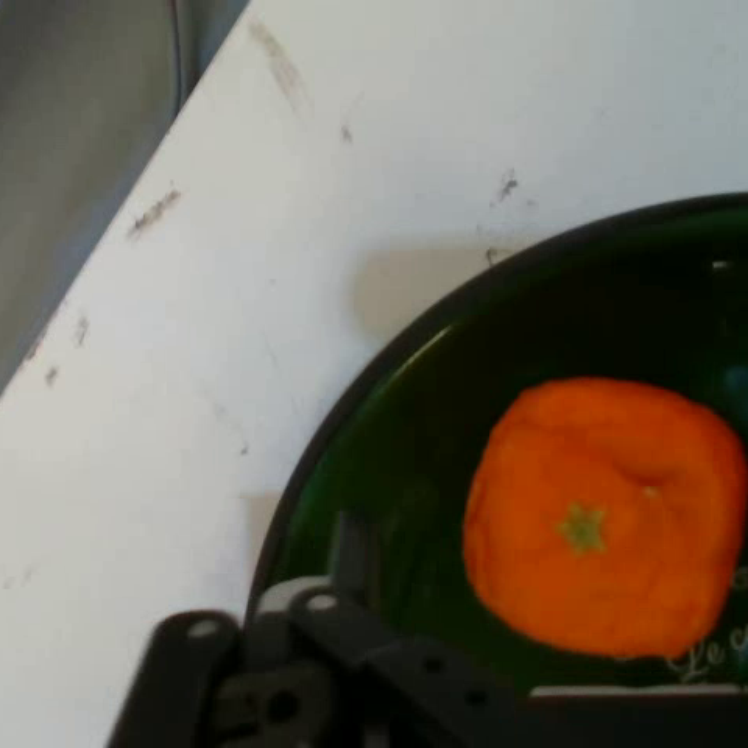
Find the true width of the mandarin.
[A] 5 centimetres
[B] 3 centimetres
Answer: A
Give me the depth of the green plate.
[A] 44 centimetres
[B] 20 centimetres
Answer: B
